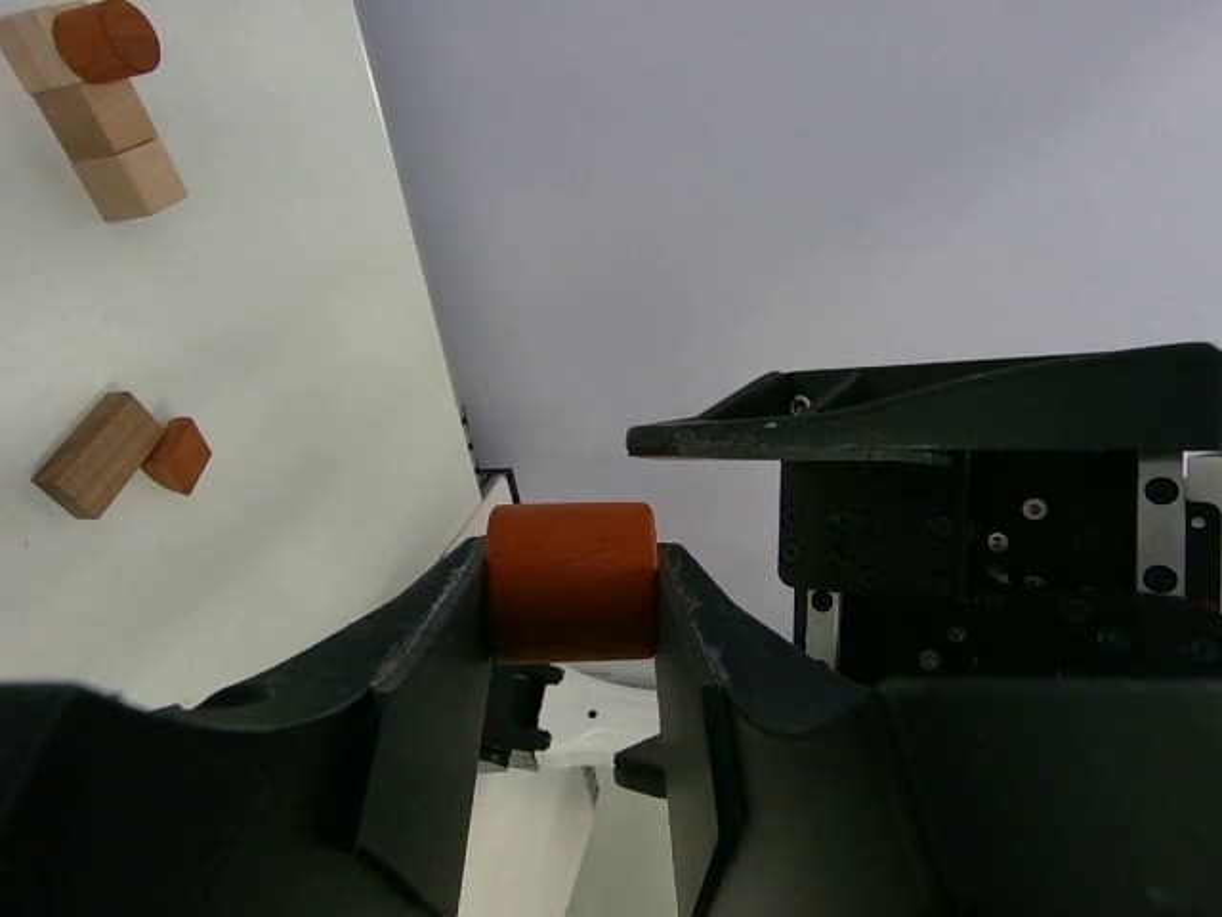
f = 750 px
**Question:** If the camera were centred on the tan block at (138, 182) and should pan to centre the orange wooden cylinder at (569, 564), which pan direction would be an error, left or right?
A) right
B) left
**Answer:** B)

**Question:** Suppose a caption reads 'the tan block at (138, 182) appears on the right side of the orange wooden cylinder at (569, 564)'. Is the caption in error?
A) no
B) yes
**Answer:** B)

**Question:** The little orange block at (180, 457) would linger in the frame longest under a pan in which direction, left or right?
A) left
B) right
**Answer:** A)

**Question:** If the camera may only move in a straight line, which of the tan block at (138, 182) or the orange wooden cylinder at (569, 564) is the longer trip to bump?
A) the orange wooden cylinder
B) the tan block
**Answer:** B)

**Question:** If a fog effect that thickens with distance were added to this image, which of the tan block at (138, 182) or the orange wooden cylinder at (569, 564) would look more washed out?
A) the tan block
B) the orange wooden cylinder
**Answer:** A)

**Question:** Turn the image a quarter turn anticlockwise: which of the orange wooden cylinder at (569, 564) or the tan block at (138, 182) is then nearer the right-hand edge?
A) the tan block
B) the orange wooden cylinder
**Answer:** B)

